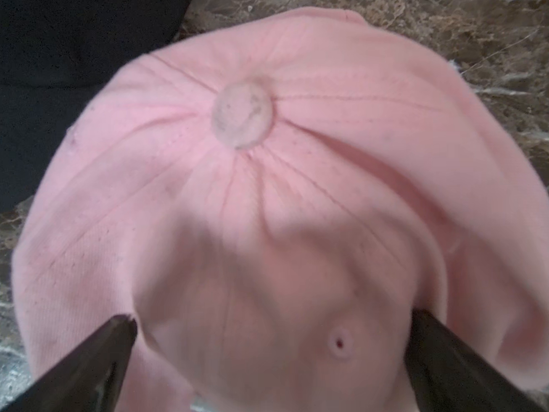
From the fingertips, the distance to the pink cap @ (286, 186) comes to 0.048 metres.
From the fingertips, the distance to the black cap @ (15, 6) comes to 0.211 metres.
